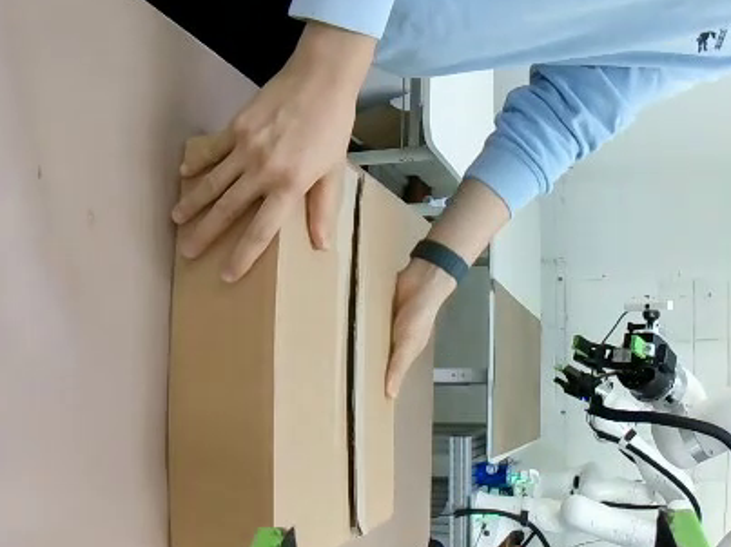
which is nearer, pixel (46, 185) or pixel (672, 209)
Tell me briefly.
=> Going with pixel (46, 185).
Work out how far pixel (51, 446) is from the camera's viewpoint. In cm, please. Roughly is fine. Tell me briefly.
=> Estimated at 39 cm.
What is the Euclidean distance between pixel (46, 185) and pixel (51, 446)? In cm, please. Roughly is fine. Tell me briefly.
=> Straight line: 17 cm.
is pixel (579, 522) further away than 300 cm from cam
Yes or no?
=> no
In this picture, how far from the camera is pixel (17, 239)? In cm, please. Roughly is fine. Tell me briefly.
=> Depth: 38 cm.
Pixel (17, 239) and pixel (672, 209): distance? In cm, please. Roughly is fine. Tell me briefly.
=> About 339 cm.
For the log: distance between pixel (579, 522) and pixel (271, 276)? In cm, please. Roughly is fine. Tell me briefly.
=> Looks like 174 cm.
